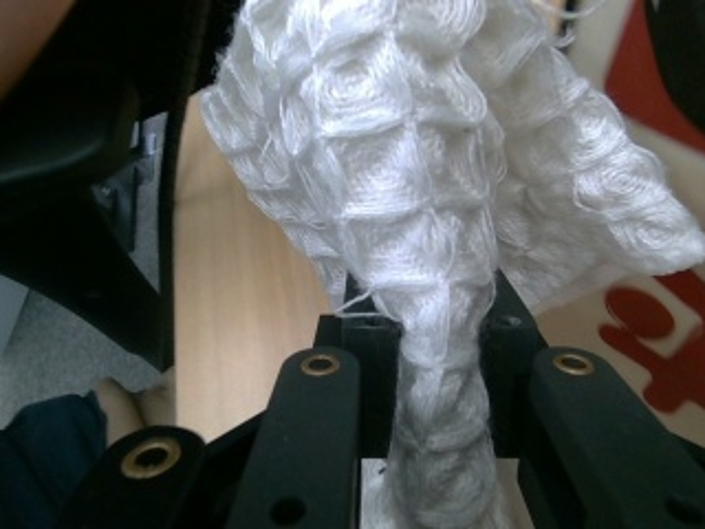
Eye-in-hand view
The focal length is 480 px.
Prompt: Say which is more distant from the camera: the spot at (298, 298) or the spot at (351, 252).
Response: spot at (298, 298)

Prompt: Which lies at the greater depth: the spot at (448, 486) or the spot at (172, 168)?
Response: spot at (172, 168)

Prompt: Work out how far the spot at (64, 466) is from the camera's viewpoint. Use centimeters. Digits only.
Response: 27.8

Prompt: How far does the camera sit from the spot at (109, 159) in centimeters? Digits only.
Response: 24.9

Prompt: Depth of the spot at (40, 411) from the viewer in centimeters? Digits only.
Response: 32.3

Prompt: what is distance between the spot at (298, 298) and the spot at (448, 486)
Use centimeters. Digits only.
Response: 20.7

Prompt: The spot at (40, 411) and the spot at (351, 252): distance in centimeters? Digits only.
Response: 33.4

